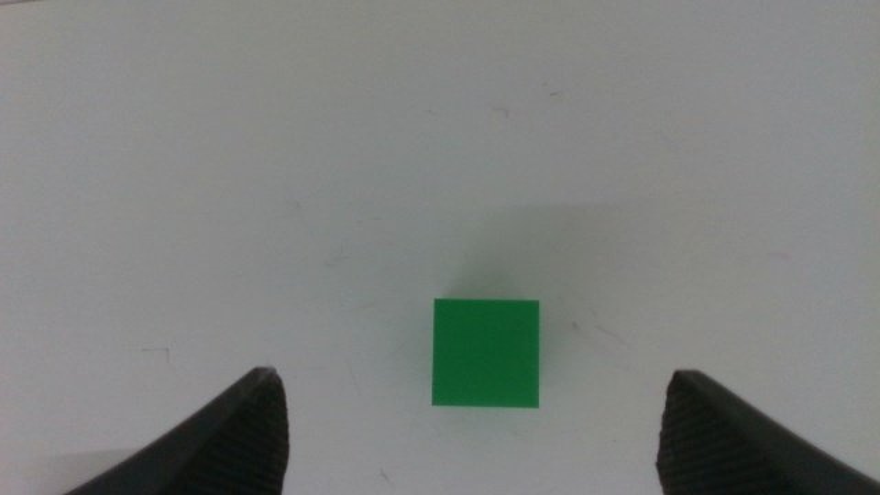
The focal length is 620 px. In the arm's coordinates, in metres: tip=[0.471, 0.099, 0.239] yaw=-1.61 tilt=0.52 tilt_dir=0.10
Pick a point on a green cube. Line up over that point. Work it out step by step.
Green cube: at (484, 329)
Spot straight below the gripper: (482, 376)
Error right in the picture: about 0.001 m
Error up in the picture: about 0.021 m
Picture right, in the arm's axes = (cos(yaw), sin(yaw)) = (cos(-1.61), sin(-1.61)) = (-0.039, -0.999)
Picture up, in the arm's axes = (-sin(yaw), cos(yaw)) = (0.999, -0.039)
Move = error right * picture right + error up * picture up = 0.001 * (-0.039, -0.999) + 0.021 * (0.999, -0.039) = (0.021, -0.002) m
New position = tip + move = (0.471, 0.099) + (0.021, -0.002) = (0.492, 0.097) m
Length of the move = sqrt(0.021^2 + (-0.002)^2) = 0.021 m
Lined up to begin with (within 0.02 m)? 0.021 >= 0.02, so no
